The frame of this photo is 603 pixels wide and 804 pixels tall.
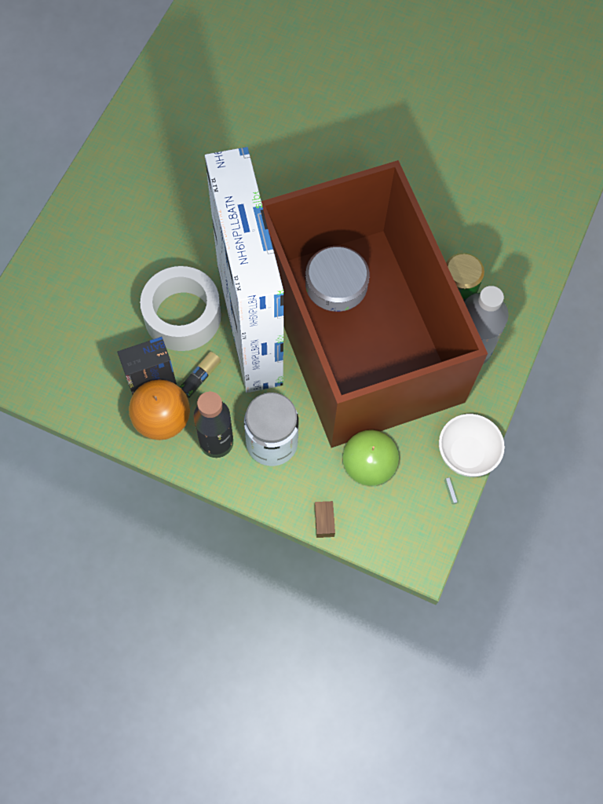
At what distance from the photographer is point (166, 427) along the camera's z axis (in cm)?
136.6

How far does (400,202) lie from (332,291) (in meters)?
0.162

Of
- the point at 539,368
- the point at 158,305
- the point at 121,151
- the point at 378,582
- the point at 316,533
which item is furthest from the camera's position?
the point at 539,368

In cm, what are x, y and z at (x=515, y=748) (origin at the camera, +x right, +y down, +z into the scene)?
(43.3, 70.2, 210.3)

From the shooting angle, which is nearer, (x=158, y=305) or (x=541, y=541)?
(x=158, y=305)

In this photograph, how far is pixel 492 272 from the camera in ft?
5.000

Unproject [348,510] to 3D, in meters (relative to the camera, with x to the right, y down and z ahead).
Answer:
(0.063, 0.146, 1.390)

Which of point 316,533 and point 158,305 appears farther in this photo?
point 158,305

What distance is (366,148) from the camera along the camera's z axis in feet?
5.241

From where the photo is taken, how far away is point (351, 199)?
4.675 feet

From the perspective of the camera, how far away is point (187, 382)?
1.429 meters

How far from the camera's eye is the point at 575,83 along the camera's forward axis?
64.91 inches

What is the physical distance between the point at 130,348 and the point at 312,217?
309 millimetres

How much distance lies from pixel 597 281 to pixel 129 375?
1484mm

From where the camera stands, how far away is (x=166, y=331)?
1427 millimetres

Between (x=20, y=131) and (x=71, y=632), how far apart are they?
1266 millimetres

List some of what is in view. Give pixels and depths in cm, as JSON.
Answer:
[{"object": "bowl", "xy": [471, 445], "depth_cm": 142.2}, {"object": "can", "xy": [337, 279], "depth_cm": 137.8}]

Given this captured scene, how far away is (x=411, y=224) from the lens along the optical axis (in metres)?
1.395
